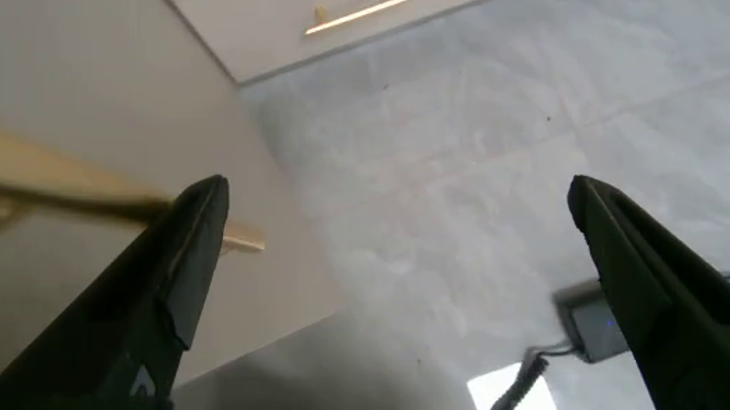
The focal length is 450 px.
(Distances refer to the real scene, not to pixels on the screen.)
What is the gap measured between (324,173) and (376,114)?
0.137 m

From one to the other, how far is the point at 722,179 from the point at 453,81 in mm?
476

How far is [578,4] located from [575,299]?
0.522 meters

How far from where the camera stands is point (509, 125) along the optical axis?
0.782m

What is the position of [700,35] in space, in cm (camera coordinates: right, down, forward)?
(59.0, -29.9, 79.0)

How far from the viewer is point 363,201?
0.765 m

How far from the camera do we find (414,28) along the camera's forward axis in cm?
81.1

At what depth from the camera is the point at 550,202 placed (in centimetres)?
75.8

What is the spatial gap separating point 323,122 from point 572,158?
1.412 ft

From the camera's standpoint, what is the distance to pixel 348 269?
746 mm

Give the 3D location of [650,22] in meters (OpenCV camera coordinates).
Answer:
(0.508, -0.325, 0.799)

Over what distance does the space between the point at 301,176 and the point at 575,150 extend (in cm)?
46.9

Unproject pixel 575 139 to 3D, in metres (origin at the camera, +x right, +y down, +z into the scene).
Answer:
(0.361, -0.113, 0.776)

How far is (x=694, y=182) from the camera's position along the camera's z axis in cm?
75.5

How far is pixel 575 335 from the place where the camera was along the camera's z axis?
2.266 feet

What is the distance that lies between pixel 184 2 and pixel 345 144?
0.353 meters

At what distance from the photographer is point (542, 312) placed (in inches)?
28.06

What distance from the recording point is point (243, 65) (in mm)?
653
